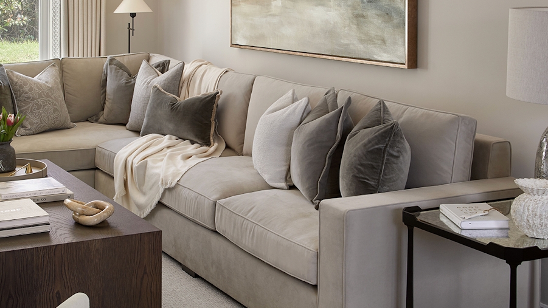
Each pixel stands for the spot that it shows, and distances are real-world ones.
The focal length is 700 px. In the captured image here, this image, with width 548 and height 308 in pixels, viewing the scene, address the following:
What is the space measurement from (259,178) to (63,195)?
3.16 feet

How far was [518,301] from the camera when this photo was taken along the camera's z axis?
272 cm

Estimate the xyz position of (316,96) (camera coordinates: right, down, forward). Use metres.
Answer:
(0.21, -0.28, 3.49)

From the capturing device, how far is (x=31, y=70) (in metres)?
4.91

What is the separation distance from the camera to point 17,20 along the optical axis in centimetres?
571

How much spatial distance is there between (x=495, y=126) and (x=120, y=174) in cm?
205

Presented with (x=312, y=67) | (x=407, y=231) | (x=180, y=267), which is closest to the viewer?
(x=407, y=231)

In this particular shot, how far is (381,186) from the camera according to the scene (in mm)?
2667

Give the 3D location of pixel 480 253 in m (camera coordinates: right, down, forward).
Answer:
(0.75, 0.36, 2.61)

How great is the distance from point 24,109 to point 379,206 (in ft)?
9.58

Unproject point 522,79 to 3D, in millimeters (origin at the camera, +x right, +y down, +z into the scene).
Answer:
(777, -234, 2253)

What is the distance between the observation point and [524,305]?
274 centimetres

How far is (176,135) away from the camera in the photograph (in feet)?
13.9

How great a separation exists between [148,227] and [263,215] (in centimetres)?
49

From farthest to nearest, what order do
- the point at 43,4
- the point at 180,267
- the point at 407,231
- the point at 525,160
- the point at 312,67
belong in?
the point at 43,4 → the point at 312,67 → the point at 180,267 → the point at 525,160 → the point at 407,231

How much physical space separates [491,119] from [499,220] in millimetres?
1013

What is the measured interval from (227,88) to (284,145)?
101cm

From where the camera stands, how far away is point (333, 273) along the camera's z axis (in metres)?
2.40

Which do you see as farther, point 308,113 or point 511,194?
point 308,113

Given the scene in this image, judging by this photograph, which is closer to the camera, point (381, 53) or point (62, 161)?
point (381, 53)

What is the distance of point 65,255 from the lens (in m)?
2.44

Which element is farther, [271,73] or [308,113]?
[271,73]

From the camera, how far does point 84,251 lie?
8.11 ft
